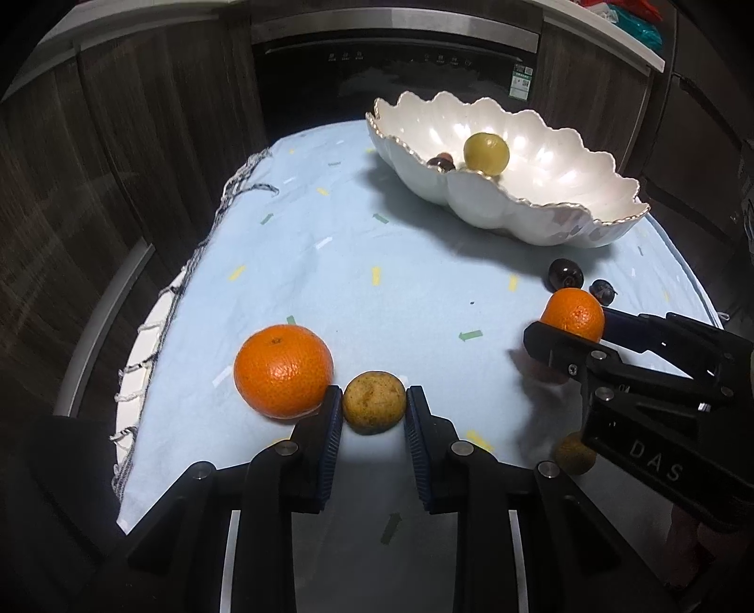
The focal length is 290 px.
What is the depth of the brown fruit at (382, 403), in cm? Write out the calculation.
Actual size ≈ 2.5 cm
Opposite edges: (341, 403), (406, 403)
Size in pixels = 406 - 341 = 65 px
Distance from the camera = focal length * actual size / size in pixels = 290 * 2.5 / 65 = 11.2 cm
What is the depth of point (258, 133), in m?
0.53
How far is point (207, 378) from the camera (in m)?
0.14
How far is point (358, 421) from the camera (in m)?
0.11
